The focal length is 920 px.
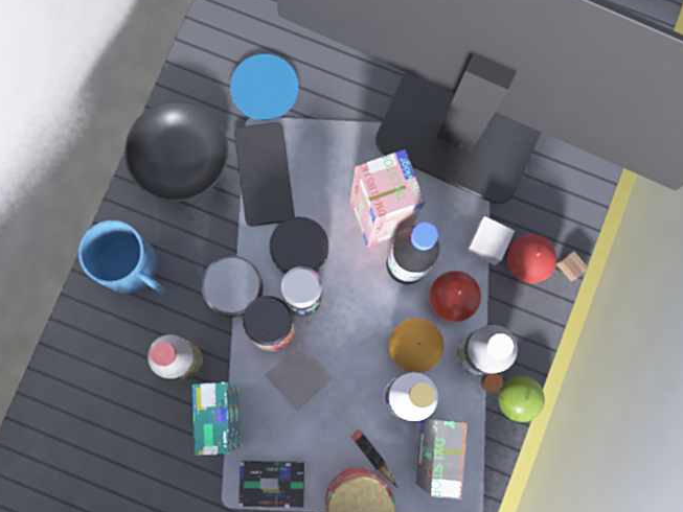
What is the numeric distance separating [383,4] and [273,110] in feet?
1.08

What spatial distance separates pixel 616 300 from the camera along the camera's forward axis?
194.7cm

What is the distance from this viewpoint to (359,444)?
127.4 centimetres

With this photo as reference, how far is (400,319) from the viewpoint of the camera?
1319 mm

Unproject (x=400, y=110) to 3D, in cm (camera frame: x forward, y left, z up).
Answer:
(135.9, -8.6, 21.5)

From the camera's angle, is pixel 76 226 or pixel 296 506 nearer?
pixel 296 506

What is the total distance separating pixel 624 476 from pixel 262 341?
68.1 cm

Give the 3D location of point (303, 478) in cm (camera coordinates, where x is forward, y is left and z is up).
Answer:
(125.0, 5.1, -30.3)

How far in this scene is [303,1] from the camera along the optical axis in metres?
1.17

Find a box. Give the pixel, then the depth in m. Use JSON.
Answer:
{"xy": [271, 484], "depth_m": 1.247}

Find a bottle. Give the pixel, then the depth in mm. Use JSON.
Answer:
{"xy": [410, 396], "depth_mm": 1073}

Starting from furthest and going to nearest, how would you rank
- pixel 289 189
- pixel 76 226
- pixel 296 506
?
pixel 76 226 > pixel 289 189 > pixel 296 506

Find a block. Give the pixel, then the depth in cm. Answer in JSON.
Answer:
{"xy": [572, 265], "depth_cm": 131.4}

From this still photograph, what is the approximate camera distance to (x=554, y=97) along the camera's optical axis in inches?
43.89

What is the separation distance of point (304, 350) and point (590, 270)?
3.540 ft

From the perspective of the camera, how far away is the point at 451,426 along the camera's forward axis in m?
1.12

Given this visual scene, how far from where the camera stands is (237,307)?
1281 millimetres

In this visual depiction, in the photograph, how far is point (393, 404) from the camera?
45.62 inches

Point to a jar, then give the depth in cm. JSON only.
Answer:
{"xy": [360, 506], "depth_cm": 113.8}

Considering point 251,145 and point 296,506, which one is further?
point 251,145

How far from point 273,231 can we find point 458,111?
12.13 inches
